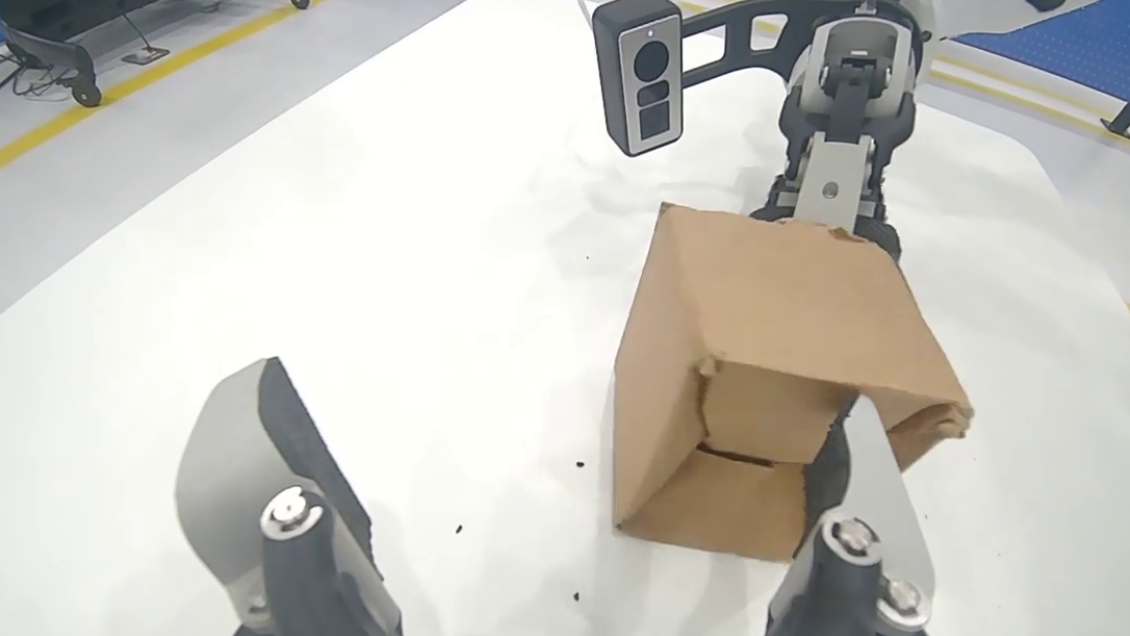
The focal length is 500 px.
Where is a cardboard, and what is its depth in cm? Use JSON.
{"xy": [754, 331], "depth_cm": 12.0}
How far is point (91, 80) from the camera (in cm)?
134.1
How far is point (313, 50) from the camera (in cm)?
172.3
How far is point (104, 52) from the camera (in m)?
1.591
